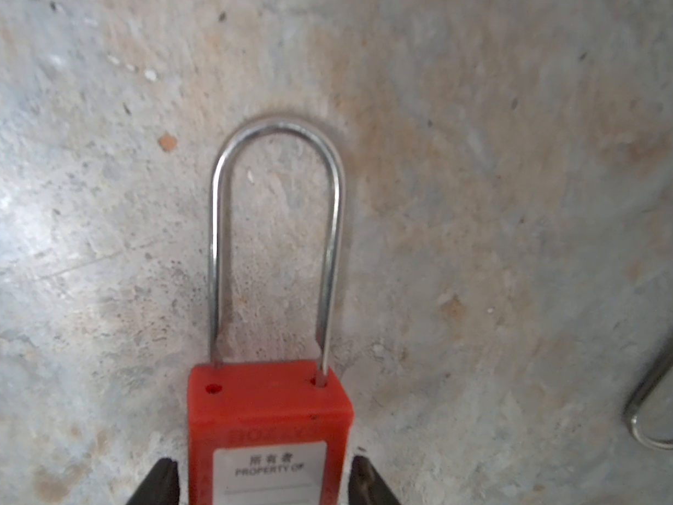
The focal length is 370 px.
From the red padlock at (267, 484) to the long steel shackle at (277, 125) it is 7.8 centimetres.
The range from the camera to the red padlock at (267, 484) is 8.5 centimetres.
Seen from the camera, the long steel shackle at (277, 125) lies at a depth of 8.1 centimetres.
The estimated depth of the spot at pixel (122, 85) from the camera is 6.7 centimetres.
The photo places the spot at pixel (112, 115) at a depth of 6.8 centimetres.
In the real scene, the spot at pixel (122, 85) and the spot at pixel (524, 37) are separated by 8.9 centimetres, point to point.
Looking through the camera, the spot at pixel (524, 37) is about 9.7 centimetres away.
